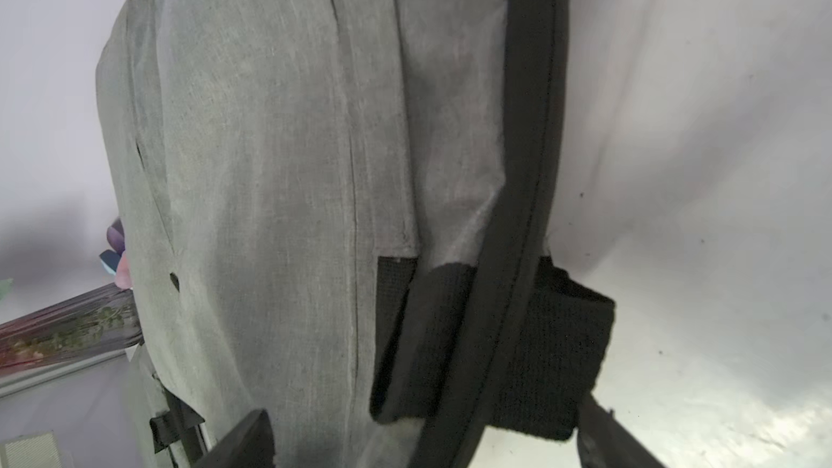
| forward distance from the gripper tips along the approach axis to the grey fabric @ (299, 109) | 8 cm. |
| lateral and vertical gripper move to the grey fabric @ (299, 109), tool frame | Left: 5 cm and up: 6 cm. |
